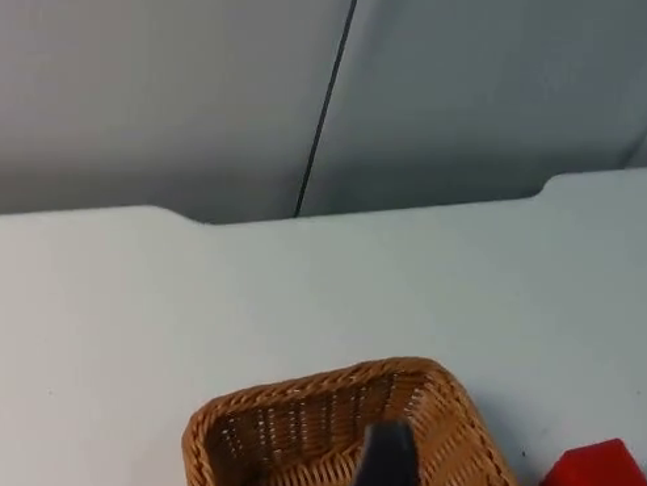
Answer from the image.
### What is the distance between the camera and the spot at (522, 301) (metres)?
It's about 0.728 m away.

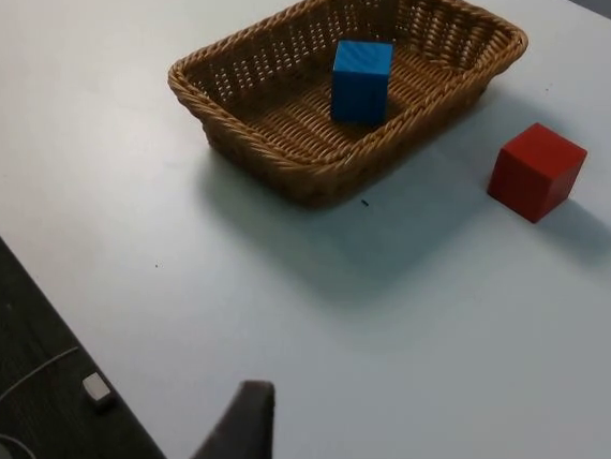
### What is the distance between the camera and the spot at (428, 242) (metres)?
It's about 0.527 m away.

